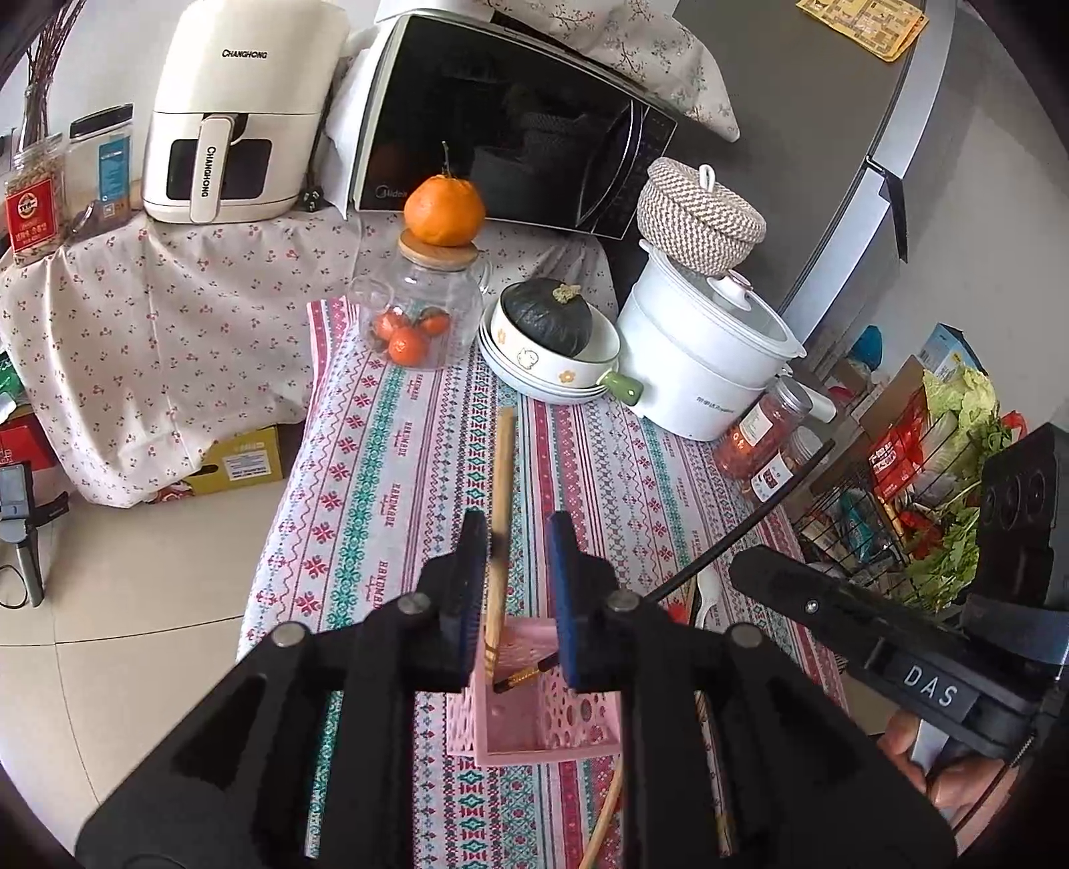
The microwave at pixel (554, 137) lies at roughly 44.0 cm from the camera.
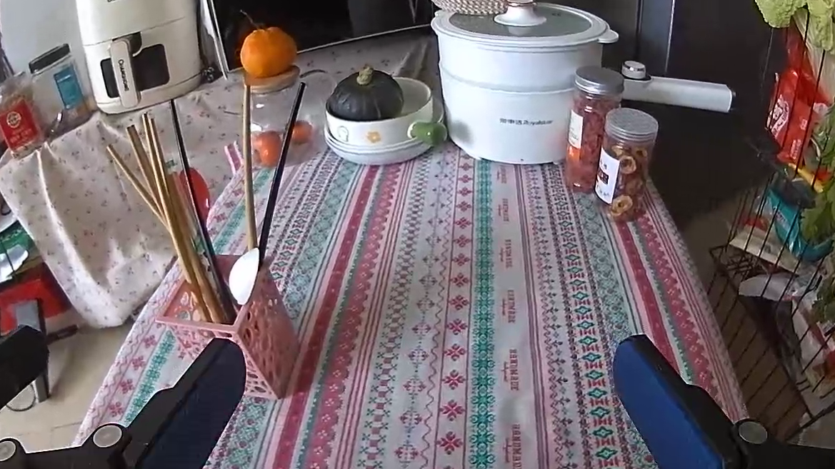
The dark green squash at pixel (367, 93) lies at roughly 55.4 cm from the camera.
